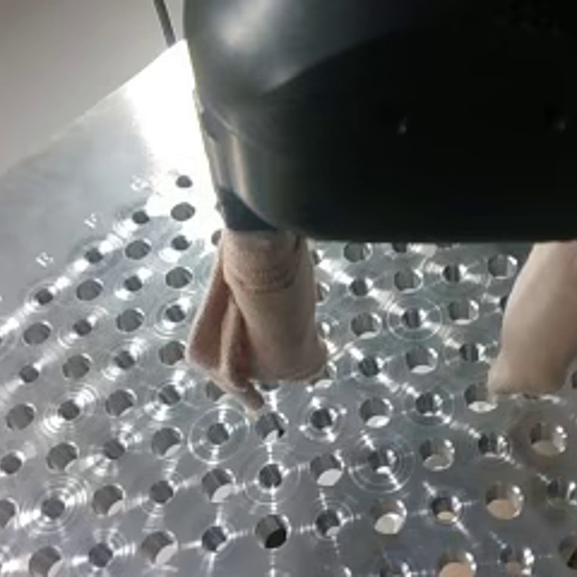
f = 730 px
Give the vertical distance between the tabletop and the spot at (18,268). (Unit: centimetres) about 0.0 cm
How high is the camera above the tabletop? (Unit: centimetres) about 17.3 cm
